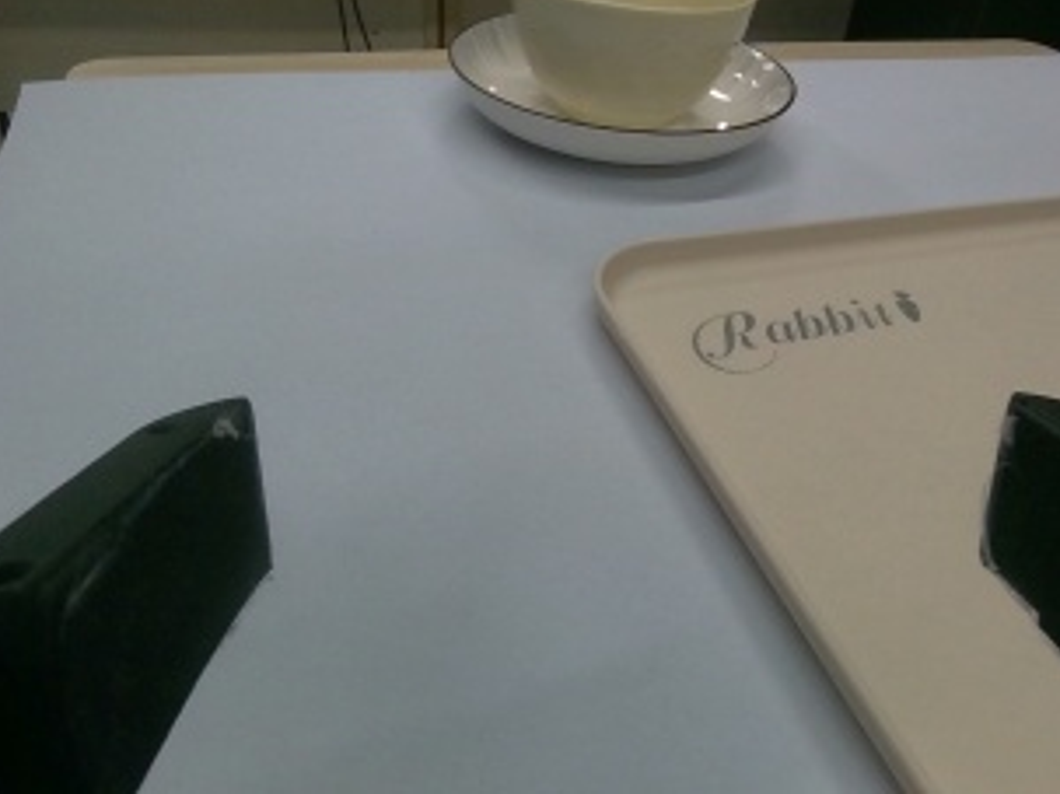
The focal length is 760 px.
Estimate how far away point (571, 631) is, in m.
0.178
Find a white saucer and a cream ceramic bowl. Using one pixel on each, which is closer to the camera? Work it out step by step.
White saucer: pixel (753, 92), depth ~ 41.2 cm
Cream ceramic bowl: pixel (634, 19), depth ~ 32.5 cm
Compare the depths: 32.5 < 41.2
Answer: cream ceramic bowl
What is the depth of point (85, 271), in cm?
26.8
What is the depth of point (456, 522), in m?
0.199
